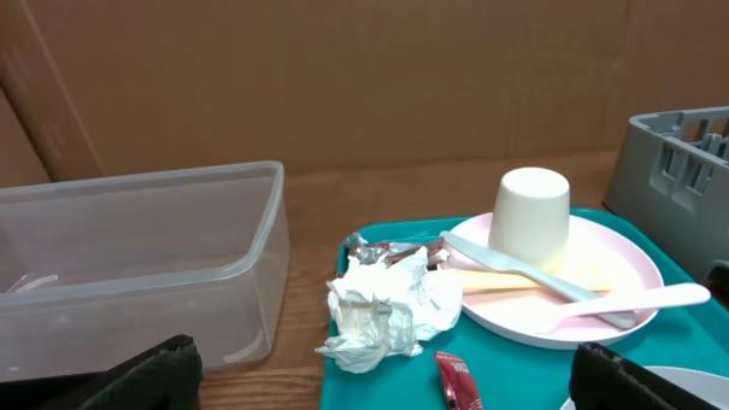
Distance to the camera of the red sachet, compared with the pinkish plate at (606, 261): closer.
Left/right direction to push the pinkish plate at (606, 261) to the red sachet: left.
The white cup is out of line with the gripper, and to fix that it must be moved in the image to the left.
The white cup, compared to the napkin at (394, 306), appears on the right side in the image.
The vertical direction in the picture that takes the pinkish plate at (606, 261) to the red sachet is down.
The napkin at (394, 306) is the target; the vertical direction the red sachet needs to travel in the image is up.
